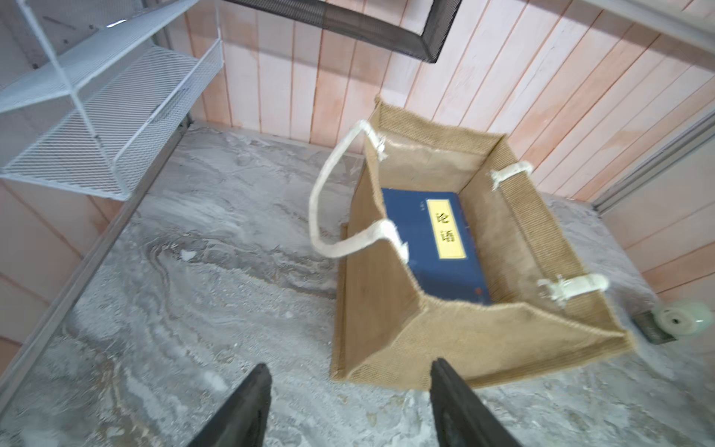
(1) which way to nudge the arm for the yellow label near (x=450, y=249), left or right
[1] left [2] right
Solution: 2
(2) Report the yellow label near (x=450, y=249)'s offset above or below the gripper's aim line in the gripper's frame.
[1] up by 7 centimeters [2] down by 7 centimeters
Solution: 2
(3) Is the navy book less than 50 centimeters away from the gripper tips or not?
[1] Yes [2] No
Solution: 1
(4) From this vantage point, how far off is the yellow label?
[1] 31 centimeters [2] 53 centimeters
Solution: 1
